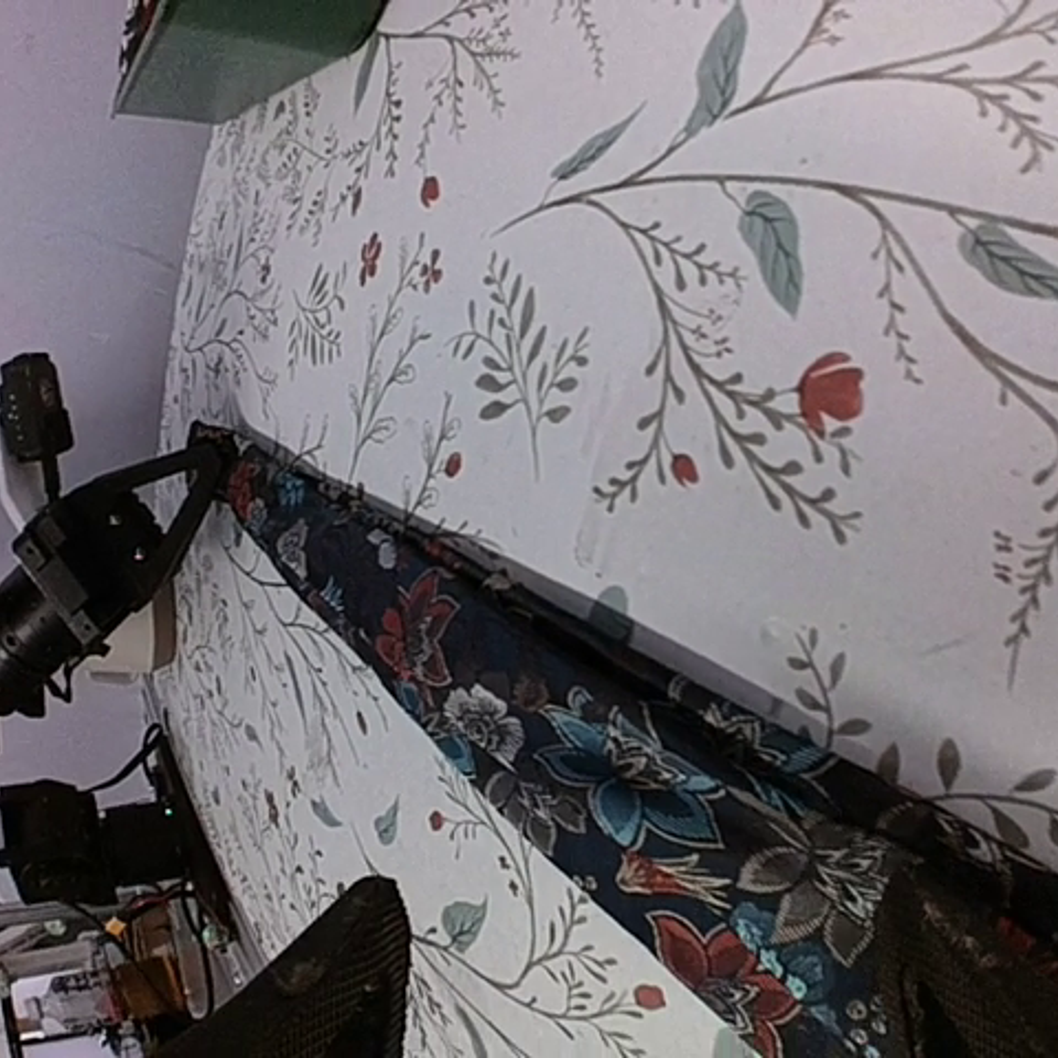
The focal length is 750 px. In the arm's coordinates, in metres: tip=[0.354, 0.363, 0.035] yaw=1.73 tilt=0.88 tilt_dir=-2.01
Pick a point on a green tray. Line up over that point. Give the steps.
Green tray: at (212, 56)
Spot straight below the gripper: (735, 861)
Gap right in the image ≈ -0.222 m
Gap up in the image ≈ 0.253 m
Image right, in the arm's axes = (cos(yaw), sin(yaw)) = (cos(1.73), sin(1.73)) = (-0.159, 0.987)
Image up, in the arm's axes = (-sin(yaw), cos(yaw)) = (-0.987, -0.159)
Move = gap right × image right + gap up × image up = -0.222 × (-0.159, 0.987) + 0.253 × (-0.987, -0.159) = (-0.214, -0.259) m
Goal = tip + move = (0.354, 0.363) + (-0.214, -0.259) = (0.140, 0.104) m
Distance to move = √((-0.214)² + (-0.259)²) = 0.336 m
Lined up before moving (within 0.02 m)? 0.336 ≥ 0.02, so no
